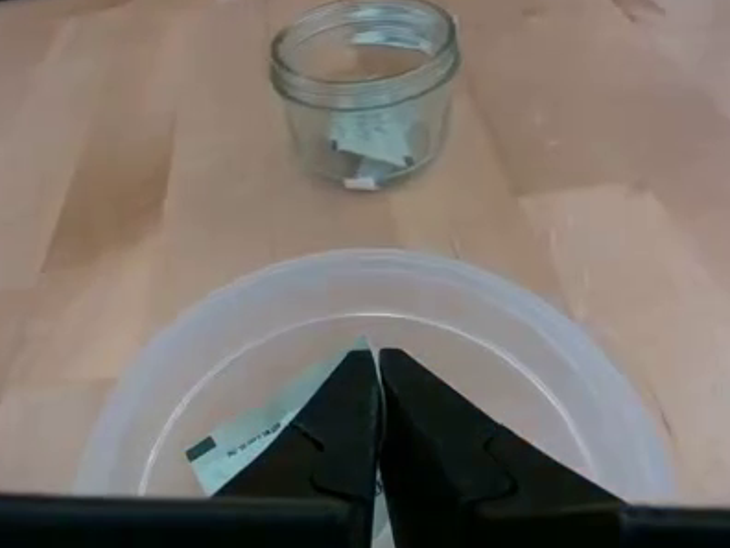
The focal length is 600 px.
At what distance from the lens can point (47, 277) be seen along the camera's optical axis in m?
0.222

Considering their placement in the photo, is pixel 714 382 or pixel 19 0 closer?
pixel 714 382

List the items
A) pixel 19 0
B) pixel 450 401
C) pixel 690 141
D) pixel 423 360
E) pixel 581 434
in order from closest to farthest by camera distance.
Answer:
pixel 450 401 → pixel 581 434 → pixel 423 360 → pixel 690 141 → pixel 19 0

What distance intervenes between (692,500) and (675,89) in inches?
7.42

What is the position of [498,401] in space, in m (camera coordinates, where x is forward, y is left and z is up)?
(0.139, -0.030, -0.029)

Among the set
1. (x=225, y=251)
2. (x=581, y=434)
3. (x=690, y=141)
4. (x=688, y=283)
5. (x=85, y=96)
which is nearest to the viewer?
(x=581, y=434)

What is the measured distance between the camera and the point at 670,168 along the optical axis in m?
0.240

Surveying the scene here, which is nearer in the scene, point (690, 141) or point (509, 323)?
point (509, 323)

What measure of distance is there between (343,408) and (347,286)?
0.219 feet

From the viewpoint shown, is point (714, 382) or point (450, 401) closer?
point (450, 401)

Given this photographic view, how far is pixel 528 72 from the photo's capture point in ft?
0.966

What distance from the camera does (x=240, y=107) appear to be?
294mm

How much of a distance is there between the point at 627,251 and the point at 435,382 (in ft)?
0.487

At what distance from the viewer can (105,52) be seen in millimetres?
349

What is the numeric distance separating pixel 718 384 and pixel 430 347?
0.090 meters

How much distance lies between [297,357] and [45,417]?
0.095 m

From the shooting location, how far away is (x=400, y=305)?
14.5 centimetres

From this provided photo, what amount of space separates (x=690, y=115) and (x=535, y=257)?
4.23 inches

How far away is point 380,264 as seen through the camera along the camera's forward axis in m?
0.144

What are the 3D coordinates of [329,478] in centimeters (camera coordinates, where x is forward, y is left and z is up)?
(6.2, 0.4, -2.1)

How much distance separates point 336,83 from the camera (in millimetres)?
215

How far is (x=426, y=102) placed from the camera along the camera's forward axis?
8.84 inches

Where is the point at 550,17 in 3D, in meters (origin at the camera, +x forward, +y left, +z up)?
(0.329, -0.098, 0.137)
